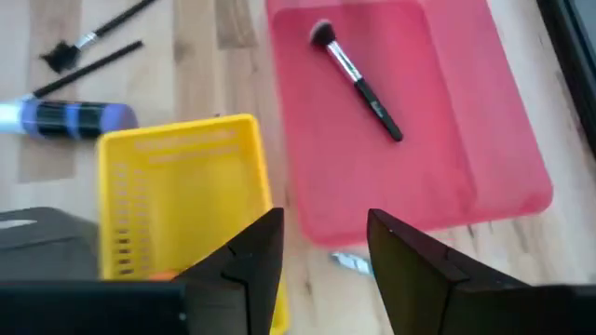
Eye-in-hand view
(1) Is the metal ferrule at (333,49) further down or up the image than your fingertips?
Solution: up
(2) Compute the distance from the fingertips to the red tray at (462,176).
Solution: 23.0 cm
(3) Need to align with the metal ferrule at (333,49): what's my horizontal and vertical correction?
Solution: right by 2.4 cm / up by 6.1 cm
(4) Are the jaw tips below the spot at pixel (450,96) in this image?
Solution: yes
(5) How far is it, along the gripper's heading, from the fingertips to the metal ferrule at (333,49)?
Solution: 22.4 cm
